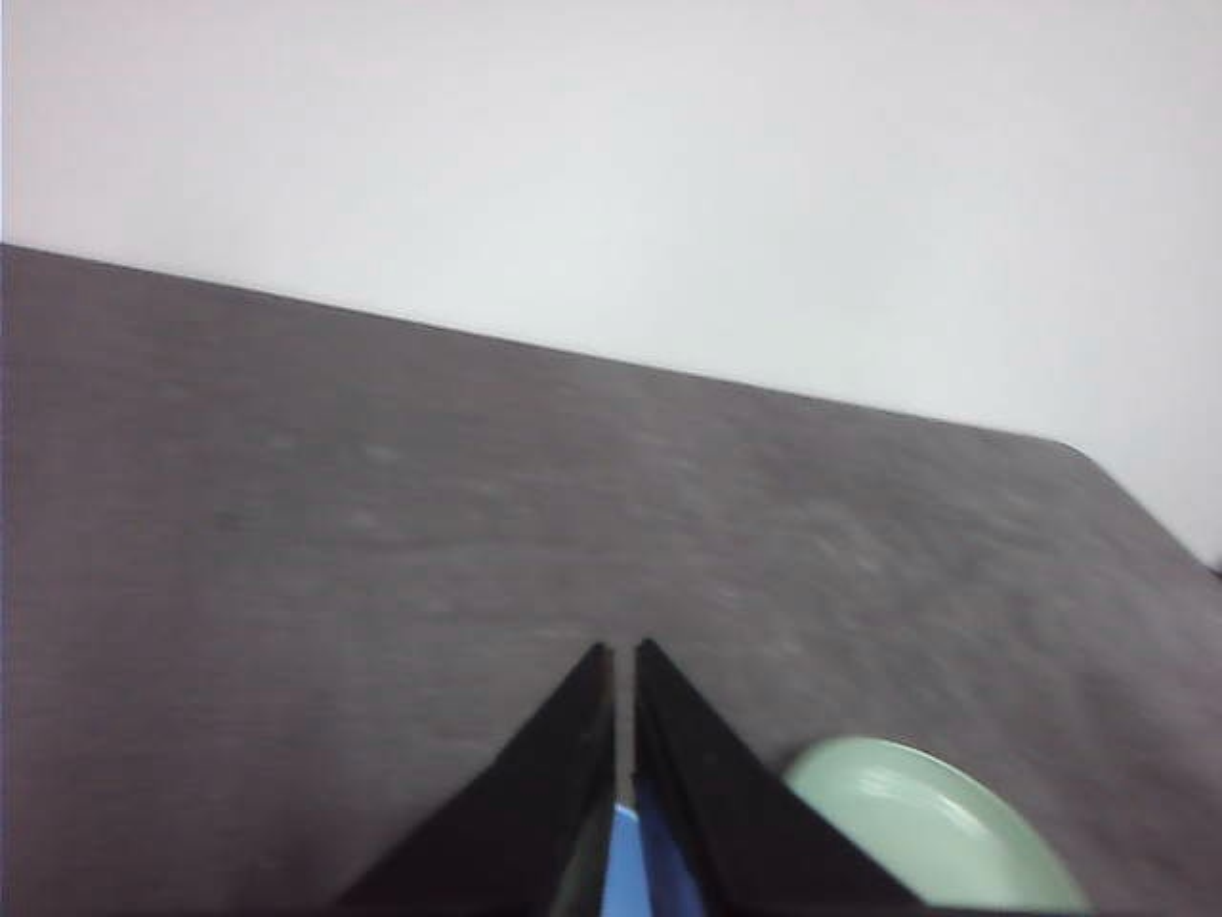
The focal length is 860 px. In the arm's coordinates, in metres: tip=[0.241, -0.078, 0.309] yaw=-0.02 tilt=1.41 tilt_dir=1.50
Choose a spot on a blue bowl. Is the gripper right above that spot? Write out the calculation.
Blue bowl: pixel (627, 870)
Where the gripper would land: below the picture
Offset right in the picture ≈ 0.090 m
Offset up in the picture ≈ 0.152 m
Picture right, in the arm's axes = (cos(yaw), sin(yaw)) = (cos(-0.02), sin(-0.02)) = (1.000, -0.020)
Picture up, in the arm's axes = (-sin(yaw), cos(yaw)) = (0.020, 1.000)
Move = offset right · picture right + offset up · picture up = 0.090 · (1.000, -0.020) + 0.152 · (0.020, 1.000) = (0.093, 0.150) m
New position = tip + move = (0.241, -0.078) + (0.093, 0.150) = (0.334, 0.072) m
Length of the move = √(0.093² + 0.150²) = 0.176 m
Lined up (within 0.02 m)? 0.176 ≥ 0.02, so no
